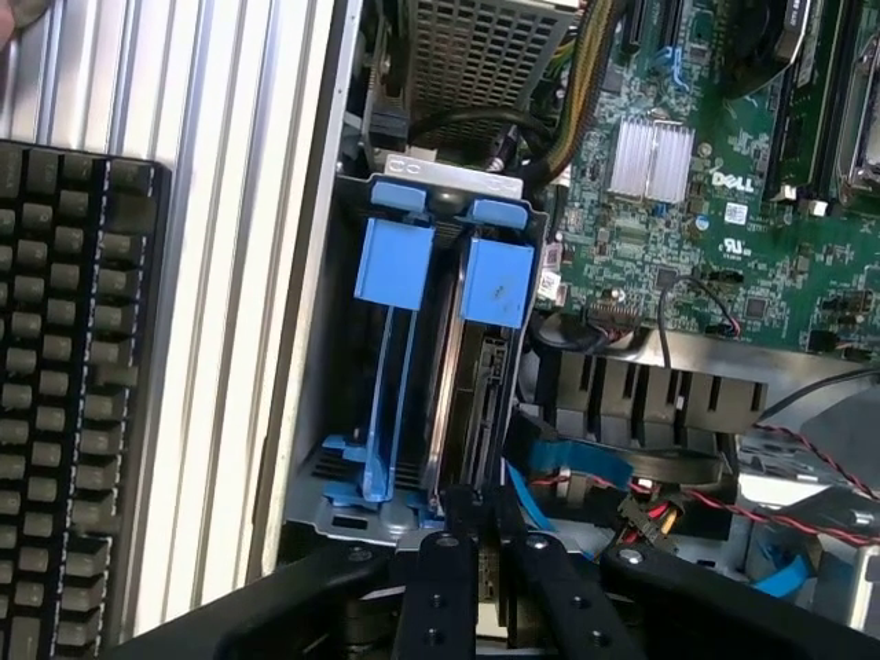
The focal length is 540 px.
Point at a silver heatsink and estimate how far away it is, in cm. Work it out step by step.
Position in the image: (652, 154)
Endpoints: (646, 197), (658, 121)
Size in pixels = √((658 − 646)² + (197 − 121)²) = 77 px
True size ≈ 4.4 cm
Depth = focal length × true size ÷ size in pixels = 540 × 4.4 ÷ 77 = 30.9 cm
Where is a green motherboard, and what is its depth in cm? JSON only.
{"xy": [795, 271], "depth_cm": 32.5}
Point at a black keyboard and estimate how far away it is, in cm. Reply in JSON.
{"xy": [80, 213], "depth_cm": 28.4}
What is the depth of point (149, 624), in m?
0.33
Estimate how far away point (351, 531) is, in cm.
18.5
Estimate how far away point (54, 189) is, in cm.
28.3
